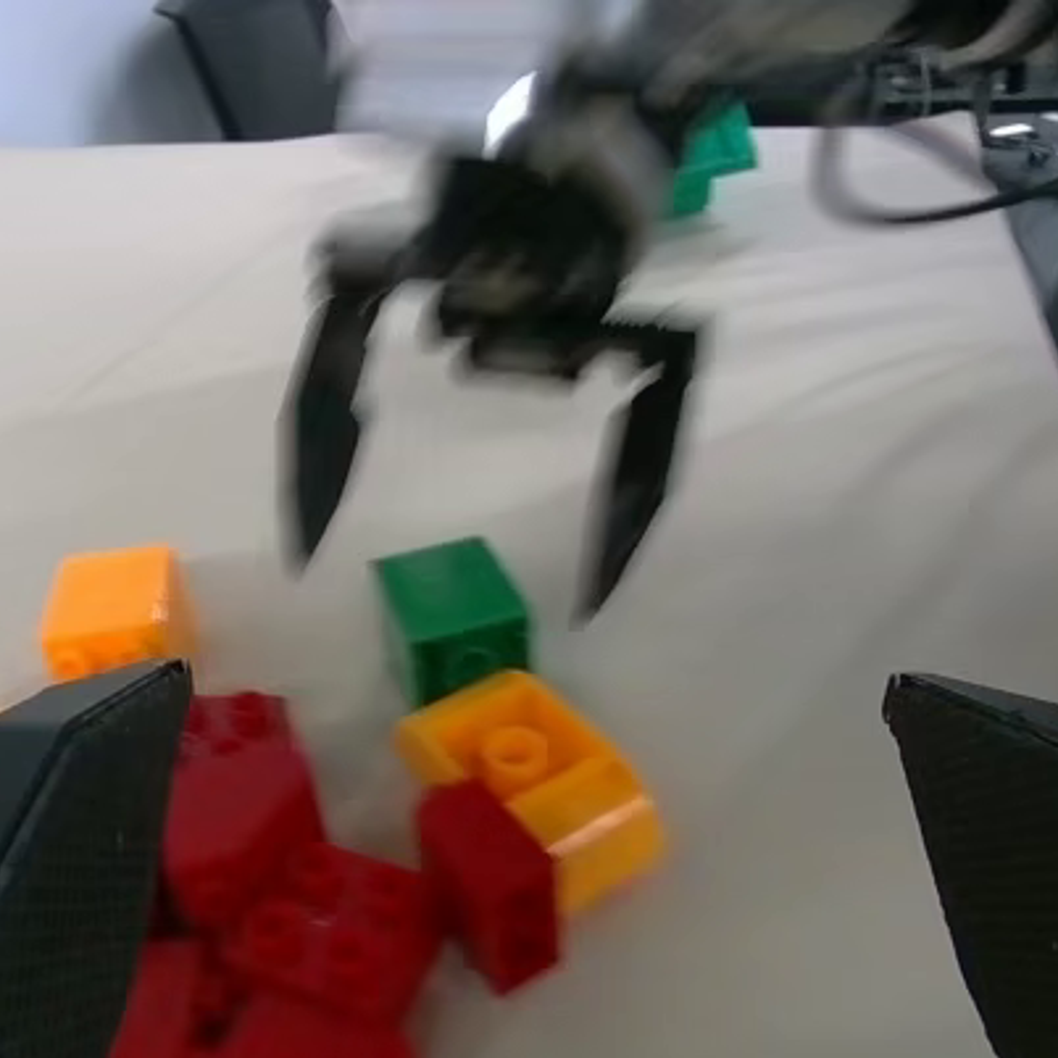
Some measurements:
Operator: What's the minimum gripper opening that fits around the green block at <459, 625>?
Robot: 3.4 cm
